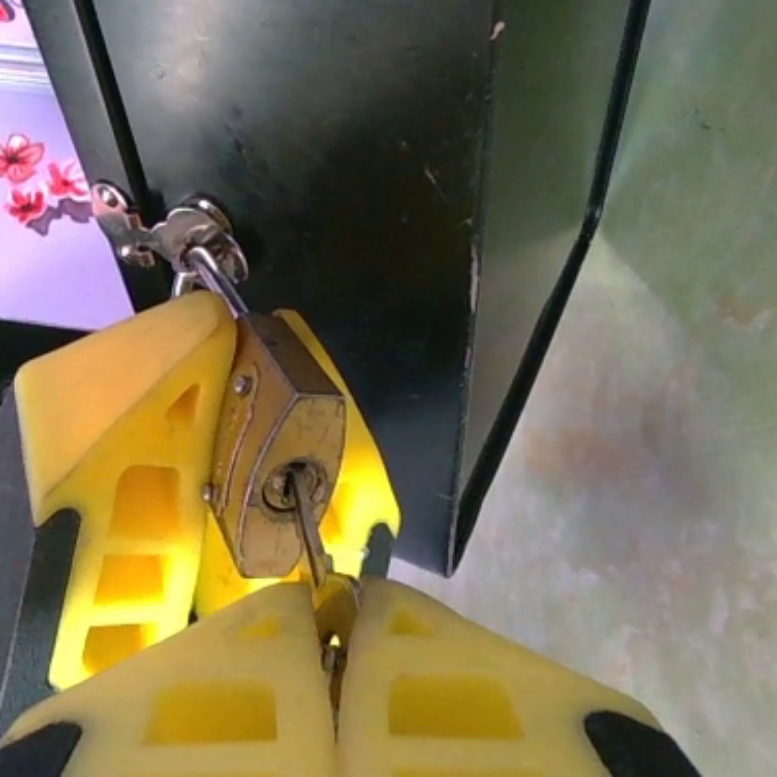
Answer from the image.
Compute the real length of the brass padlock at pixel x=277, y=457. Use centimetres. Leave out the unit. 3.3
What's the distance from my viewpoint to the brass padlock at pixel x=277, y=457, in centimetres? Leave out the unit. 10.4
